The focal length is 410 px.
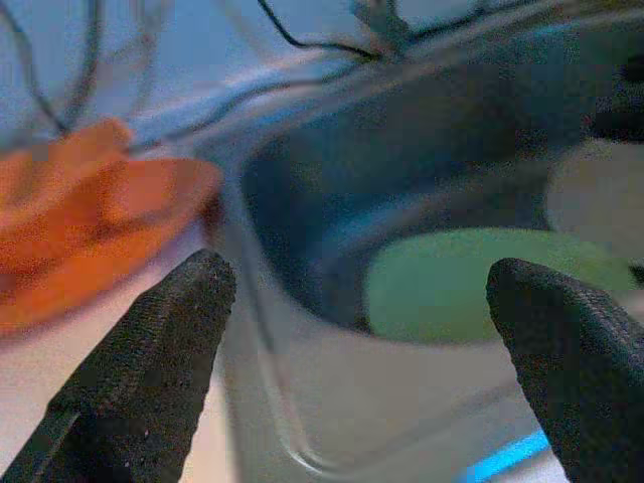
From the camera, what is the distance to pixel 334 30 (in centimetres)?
47.8

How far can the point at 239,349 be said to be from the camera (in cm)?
20.0

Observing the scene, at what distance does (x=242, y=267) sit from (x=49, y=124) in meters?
0.318

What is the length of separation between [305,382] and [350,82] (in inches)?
15.82

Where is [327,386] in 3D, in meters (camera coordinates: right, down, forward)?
(0.001, 0.059, 0.172)

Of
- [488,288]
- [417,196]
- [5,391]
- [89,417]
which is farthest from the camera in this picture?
[417,196]

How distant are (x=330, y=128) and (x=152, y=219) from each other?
218 millimetres

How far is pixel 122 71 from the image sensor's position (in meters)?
0.436

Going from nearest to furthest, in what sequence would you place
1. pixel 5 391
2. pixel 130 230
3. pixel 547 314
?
1. pixel 547 314
2. pixel 5 391
3. pixel 130 230

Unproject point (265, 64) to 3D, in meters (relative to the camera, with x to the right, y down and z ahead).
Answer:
(-0.071, -0.218, 0.484)

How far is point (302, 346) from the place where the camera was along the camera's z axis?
194mm

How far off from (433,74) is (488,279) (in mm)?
418

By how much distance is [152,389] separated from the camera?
6.4 centimetres

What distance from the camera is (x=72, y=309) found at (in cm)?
26.5

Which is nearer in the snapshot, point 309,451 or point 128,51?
point 309,451

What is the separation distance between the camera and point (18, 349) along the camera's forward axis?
9.84 inches

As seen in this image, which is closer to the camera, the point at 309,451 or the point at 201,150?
the point at 309,451

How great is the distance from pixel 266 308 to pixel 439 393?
4.08 inches

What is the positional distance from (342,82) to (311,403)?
41.7 cm

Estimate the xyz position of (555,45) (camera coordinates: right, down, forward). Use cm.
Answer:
(27.0, -23.4, 46.7)

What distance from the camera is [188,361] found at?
0.250 feet

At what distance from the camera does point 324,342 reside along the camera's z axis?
0.634 feet

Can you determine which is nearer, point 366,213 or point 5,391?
point 5,391
